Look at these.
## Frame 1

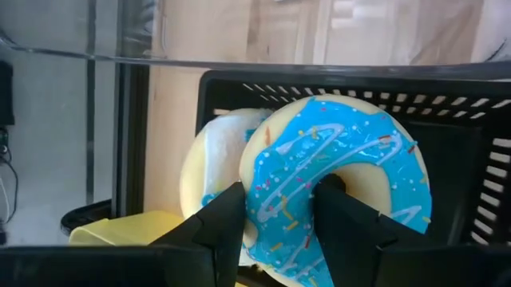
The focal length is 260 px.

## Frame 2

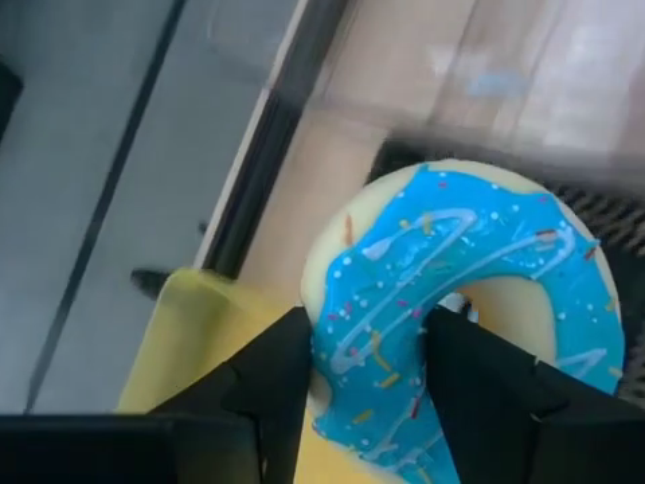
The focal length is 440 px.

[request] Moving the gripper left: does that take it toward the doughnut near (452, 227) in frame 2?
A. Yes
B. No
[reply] B
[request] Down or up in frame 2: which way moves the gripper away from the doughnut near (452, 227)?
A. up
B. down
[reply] B
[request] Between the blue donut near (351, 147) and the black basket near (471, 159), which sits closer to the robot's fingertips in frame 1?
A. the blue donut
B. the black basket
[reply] A
